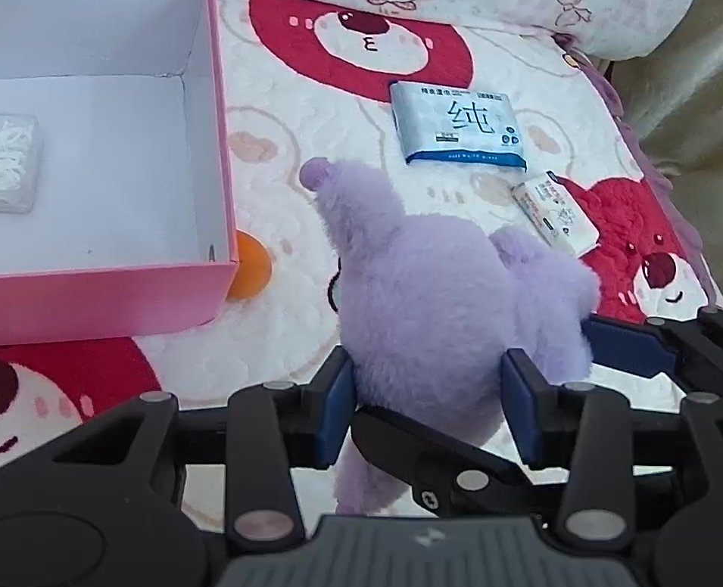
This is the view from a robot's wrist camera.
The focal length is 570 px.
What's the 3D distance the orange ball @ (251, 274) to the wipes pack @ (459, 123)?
It comes to 231 mm.
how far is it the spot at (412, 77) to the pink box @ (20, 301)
Approximately 387 mm.
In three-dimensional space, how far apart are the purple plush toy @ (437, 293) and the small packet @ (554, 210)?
Looks like 363 mm.
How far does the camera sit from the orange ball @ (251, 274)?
349 mm, roughly.
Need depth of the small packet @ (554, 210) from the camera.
465 mm from the camera.
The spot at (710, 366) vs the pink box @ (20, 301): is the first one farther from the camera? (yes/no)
No
